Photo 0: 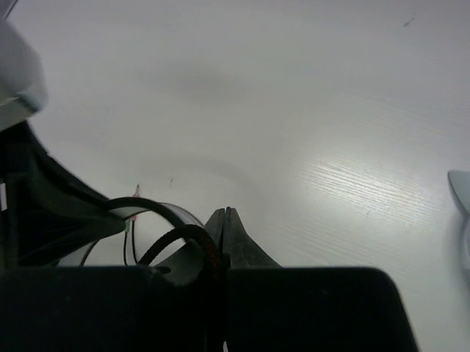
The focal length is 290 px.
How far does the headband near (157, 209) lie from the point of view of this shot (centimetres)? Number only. 20.3
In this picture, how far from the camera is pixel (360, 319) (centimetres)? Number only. 3.0
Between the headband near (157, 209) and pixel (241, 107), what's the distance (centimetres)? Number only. 23.7
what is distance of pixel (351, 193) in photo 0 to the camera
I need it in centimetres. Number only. 34.8
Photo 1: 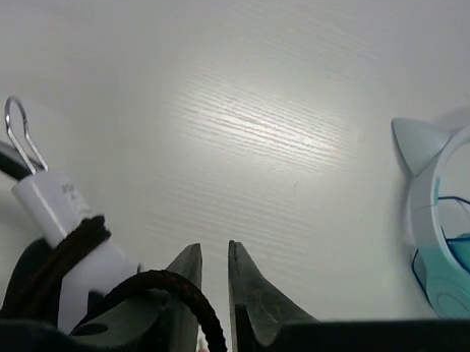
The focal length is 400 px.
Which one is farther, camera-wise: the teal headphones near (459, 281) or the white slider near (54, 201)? teal headphones
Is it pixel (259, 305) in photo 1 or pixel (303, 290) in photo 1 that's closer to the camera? pixel (259, 305) in photo 1
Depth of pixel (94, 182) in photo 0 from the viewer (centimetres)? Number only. 40.8
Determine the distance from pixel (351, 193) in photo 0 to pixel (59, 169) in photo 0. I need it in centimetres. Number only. 30.1
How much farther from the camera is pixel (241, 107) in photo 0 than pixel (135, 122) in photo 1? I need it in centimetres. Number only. 8.9
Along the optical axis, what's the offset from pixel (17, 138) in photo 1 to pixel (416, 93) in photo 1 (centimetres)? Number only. 6.7
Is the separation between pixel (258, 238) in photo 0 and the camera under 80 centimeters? yes
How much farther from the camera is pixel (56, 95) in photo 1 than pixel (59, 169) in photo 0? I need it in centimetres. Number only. 11.6
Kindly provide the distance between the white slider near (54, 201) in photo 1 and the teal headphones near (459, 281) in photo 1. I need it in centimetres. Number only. 28.2
